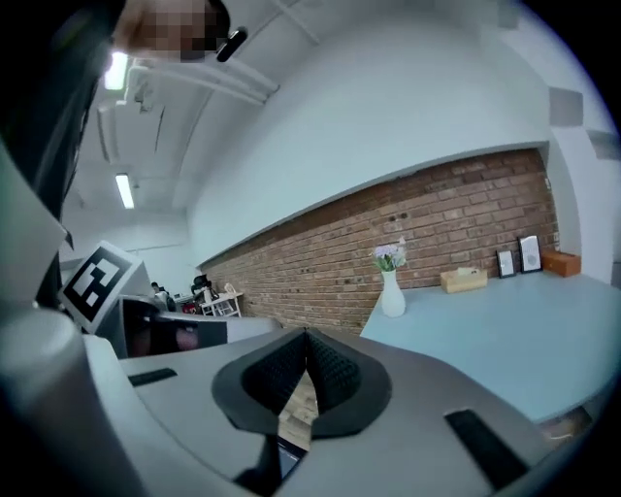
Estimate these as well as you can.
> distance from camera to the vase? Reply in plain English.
Around 0.556 m.
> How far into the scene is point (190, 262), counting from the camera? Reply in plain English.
Around 3.201 m.
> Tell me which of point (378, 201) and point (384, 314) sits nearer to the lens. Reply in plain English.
Point (384, 314) is closer to the camera.
